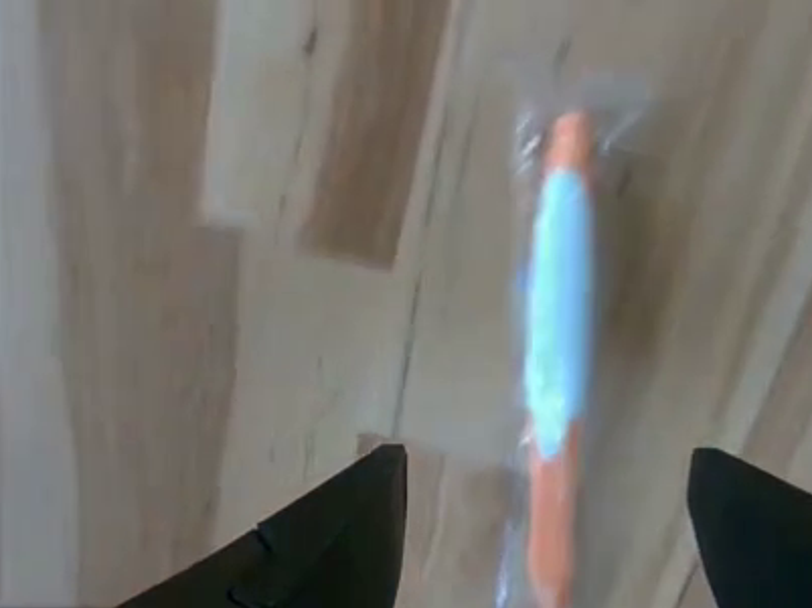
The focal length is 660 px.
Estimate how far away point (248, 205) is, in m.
0.14
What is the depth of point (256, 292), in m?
0.15
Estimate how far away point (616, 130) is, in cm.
13.1
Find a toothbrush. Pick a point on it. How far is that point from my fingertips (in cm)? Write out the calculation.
Where the fingertips would meet: at (549, 485), depth ≈ 11.0 cm
Toothbrush: at (557, 307), depth ≈ 14.4 cm
Ahead = object depth - fingertip depth = 14.4 - 11.0 = 3.4 cm
Right of the fingertips ≈ 0.5 cm
Down from the fingertips ≈ -3.3 cm
Distance = sqrt(ahead^2 + right^2 + down^2) = sqrt(3.4^2 + 0.5^2 + (-3.3)^2) = 4.8 cm
